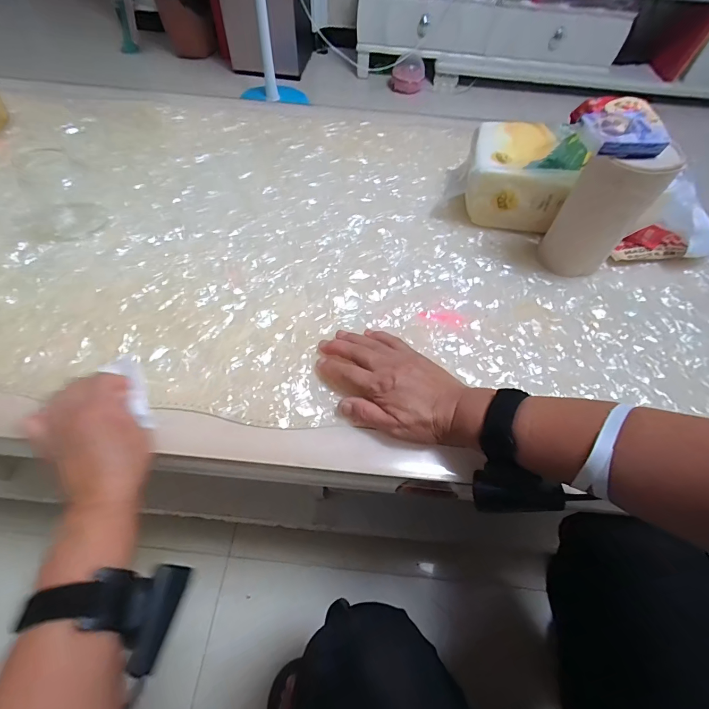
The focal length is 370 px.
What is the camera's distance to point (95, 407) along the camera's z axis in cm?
31.7

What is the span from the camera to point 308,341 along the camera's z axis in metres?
0.43

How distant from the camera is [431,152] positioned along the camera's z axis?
0.66m

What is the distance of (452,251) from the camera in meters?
0.52

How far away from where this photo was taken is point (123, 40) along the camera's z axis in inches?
80.11

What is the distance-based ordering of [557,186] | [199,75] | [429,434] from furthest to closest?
[199,75] > [557,186] > [429,434]

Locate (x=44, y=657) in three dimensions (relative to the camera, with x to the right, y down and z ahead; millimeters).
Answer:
(-185, 181, 222)

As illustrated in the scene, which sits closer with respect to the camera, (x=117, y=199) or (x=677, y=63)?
(x=117, y=199)

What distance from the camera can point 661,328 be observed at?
46.5 cm

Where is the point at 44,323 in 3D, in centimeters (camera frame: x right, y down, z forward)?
(-35.4, -3.6, 42.6)

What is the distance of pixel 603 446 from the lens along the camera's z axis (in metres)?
0.25

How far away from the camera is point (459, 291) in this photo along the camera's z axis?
481 millimetres

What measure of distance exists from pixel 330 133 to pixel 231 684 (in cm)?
96.9

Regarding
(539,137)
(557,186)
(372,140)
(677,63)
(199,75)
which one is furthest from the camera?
(199,75)

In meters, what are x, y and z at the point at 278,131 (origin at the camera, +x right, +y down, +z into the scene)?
(-0.138, -0.403, 0.675)

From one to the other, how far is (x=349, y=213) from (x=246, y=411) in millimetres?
340

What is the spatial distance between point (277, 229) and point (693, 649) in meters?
0.68

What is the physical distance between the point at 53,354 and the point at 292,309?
0.858ft

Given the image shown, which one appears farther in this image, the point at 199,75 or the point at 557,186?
the point at 199,75

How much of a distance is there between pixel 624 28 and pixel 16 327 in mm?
2411

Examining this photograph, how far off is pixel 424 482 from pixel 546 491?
0.342ft

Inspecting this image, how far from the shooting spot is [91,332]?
0.42 m

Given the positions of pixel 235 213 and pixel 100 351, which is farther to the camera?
pixel 235 213
